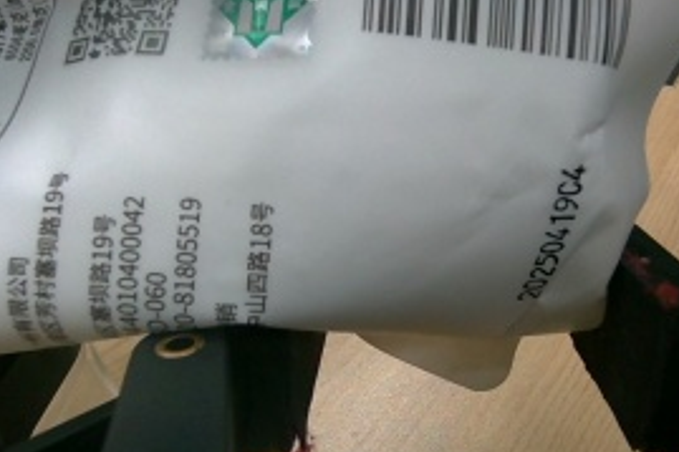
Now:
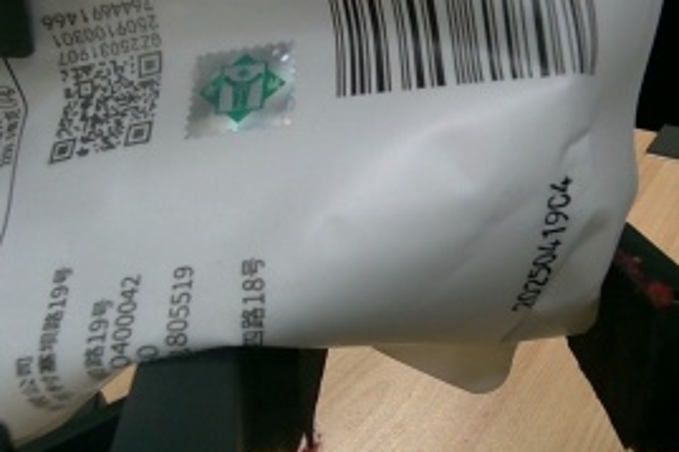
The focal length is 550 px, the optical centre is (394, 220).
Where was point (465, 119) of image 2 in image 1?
moved
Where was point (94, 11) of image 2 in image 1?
out of view
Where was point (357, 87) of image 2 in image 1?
moved
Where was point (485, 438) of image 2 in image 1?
hidden
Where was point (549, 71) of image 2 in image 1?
moved
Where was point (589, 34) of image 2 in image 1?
moved
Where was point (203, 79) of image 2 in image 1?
moved
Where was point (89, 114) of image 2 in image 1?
moved
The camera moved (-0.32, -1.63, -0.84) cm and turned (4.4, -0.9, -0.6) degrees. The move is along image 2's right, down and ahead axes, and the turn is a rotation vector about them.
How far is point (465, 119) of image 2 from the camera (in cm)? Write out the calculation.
In image 1: it moved, so can't triangulate
Depth ≈ 5.9 cm
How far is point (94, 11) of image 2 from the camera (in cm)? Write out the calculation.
In image 1: out of view, so can't triangulate
Depth ≈ 6.5 cm
